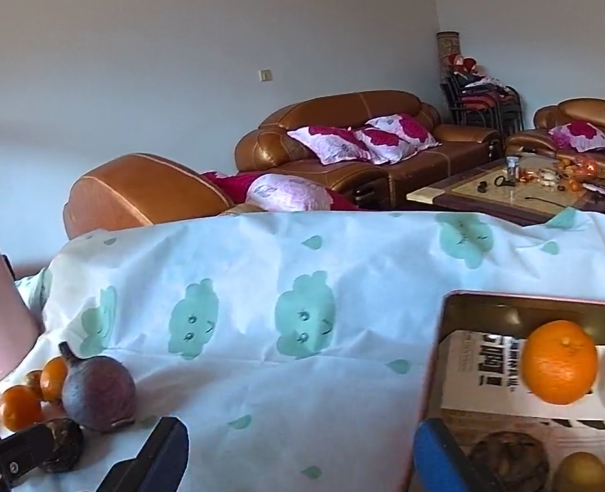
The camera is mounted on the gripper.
Give me the depth of the spot at pixel (324, 100).
About 2.90 metres
the depth at the spot at pixel (261, 81)?
About 2.74 metres
Which is further off, the spot at pixel (442, 315) or the spot at pixel (488, 423)?
The spot at pixel (442, 315)
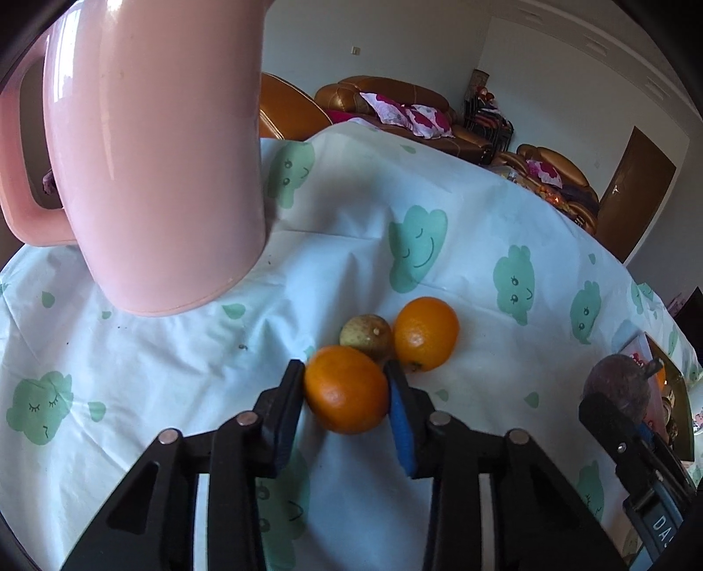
Give me the depth of the spot at pixel (268, 483).
About 0.09 metres
the depth at the spot at pixel (433, 317)?
About 0.13 metres
Which is further off, the spot at pixel (208, 287) or the spot at pixel (260, 195)?
The spot at pixel (260, 195)
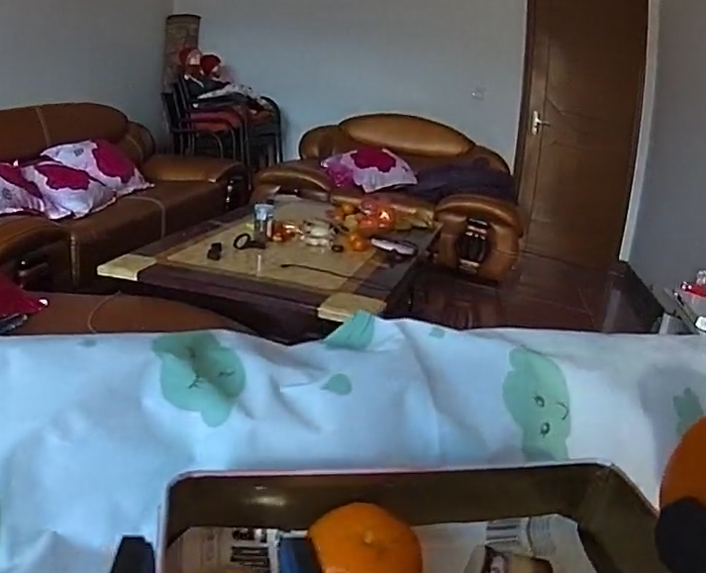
Give me the depth of the spot at pixel (399, 166).
About 3.61 metres
the depth at the spot at pixel (639, 167)?
About 4.11 metres
Which is further off, the spot at pixel (198, 288) or the spot at pixel (123, 458)?
The spot at pixel (198, 288)
